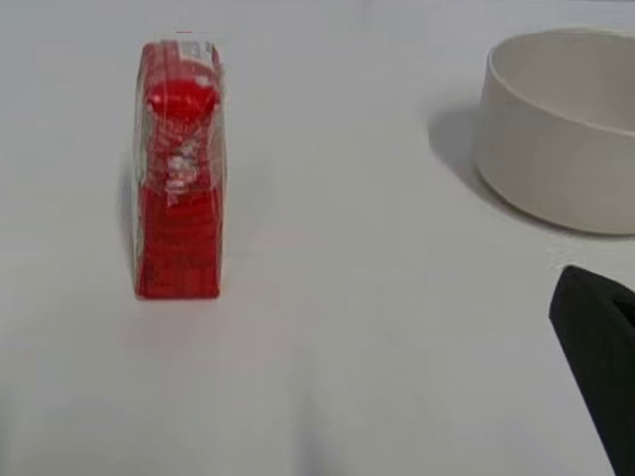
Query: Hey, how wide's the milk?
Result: 32 millimetres.
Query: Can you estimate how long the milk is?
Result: 97 millimetres.
